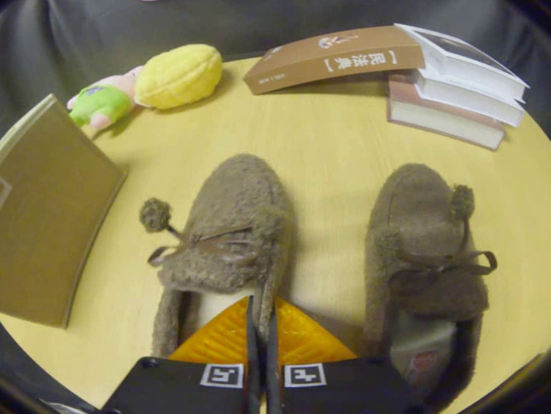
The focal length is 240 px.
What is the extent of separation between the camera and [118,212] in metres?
0.269

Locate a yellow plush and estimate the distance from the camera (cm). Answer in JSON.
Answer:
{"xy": [178, 75], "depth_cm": 29.5}

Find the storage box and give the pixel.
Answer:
(32, 213)

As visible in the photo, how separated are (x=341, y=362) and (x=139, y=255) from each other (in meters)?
0.242

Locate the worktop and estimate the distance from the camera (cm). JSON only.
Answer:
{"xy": [332, 132], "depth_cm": 26.8}

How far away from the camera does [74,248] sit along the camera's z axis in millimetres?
219

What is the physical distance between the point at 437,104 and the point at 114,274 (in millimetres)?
454

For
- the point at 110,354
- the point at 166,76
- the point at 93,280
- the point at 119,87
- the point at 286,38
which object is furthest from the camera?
the point at 286,38

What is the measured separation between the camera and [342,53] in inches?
9.38

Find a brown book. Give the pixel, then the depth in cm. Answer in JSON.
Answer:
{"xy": [332, 58], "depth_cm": 25.0}

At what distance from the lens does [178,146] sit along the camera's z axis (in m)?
0.310

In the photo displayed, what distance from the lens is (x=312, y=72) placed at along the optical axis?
0.281 meters

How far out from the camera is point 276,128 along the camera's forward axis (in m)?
0.288

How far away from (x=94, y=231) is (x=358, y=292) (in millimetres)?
322

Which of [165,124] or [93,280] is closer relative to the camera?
[93,280]

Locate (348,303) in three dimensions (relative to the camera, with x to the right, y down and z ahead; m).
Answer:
(0.061, 0.091, 0.176)

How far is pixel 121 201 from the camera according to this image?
278mm

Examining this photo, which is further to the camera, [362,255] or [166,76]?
[166,76]

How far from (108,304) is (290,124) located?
33.6 centimetres

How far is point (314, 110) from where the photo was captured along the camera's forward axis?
295 millimetres

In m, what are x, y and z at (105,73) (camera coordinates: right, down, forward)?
(-0.561, -0.517, 0.526)
